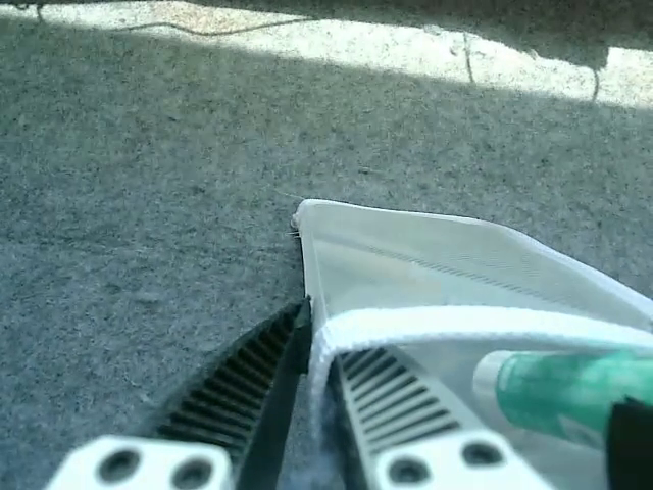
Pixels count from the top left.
I'd like the distance from the camera to the surface at 501,231. Answer in m. Reply in plain English. -> It's roughly 0.305 m from the lens.
Between the surface at 530,64 and the surface at 240,347, what's closest to the camera? Reply in plain English. -> The surface at 240,347 is the nearer one.
Checking: how far is the surface at 106,341 from my camera right now, in m? Reply in plain English. -> About 0.265 m from the camera.
How far away does the surface at 43,30 sit from the point where this was shot, in m? Reply in plain English. -> Around 0.319 m.
need distance the surface at 106,341 to the surface at 373,91
Answer in m. Reply in plain English. -> Roughly 0.240 m in a straight line.
The surface at 637,170 — depth, in m? Reply in plain English. -> Maybe 0.336 m.
Say whether the surface at 373,91 is located less than 0.81 m from the camera that shot this. -> Yes.
Distance of the surface at 530,64 relative to the surface at 240,347, in m? Reply in plain English. -> Just about 0.339 m.
